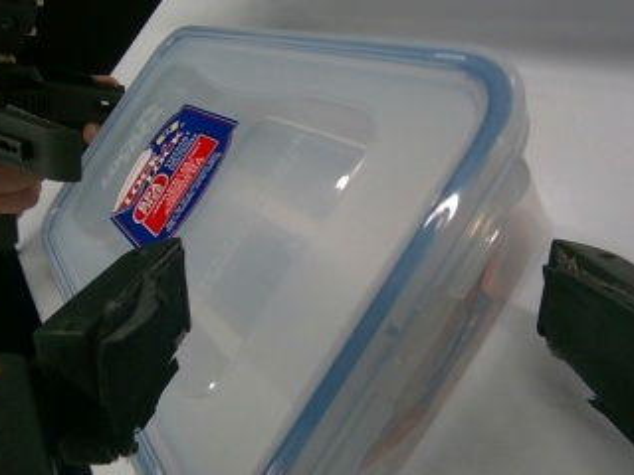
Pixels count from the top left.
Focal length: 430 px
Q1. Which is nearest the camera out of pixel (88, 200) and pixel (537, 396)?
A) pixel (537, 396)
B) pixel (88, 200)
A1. A

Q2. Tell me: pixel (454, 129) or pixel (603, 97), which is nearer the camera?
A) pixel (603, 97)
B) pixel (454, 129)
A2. B

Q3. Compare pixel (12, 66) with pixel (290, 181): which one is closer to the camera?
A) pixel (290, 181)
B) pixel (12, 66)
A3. A

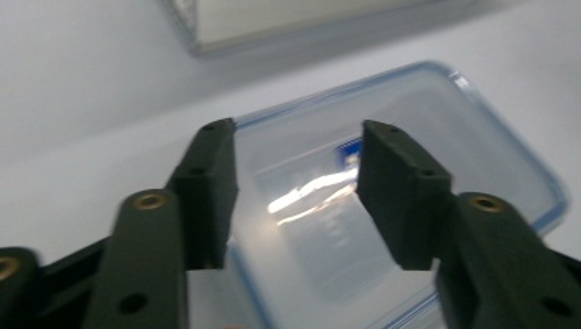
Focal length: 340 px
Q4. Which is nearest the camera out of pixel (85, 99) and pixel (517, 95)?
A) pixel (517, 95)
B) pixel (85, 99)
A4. B

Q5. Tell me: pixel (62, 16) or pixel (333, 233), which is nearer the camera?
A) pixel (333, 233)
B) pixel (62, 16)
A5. A

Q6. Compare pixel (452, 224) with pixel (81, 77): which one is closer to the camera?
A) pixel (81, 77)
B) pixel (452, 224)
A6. B

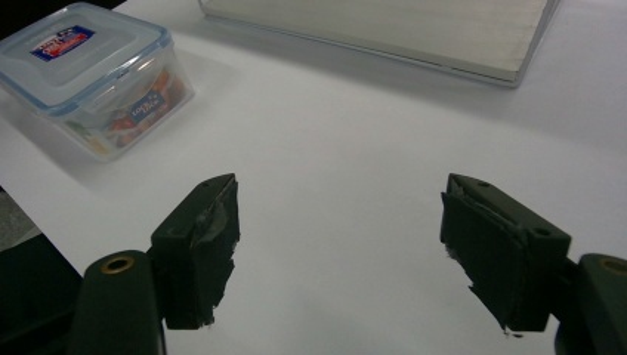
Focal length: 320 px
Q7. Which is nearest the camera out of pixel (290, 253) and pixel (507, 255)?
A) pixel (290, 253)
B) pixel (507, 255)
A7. B

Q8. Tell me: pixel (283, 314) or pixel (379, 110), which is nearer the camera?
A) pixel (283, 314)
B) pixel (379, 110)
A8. A

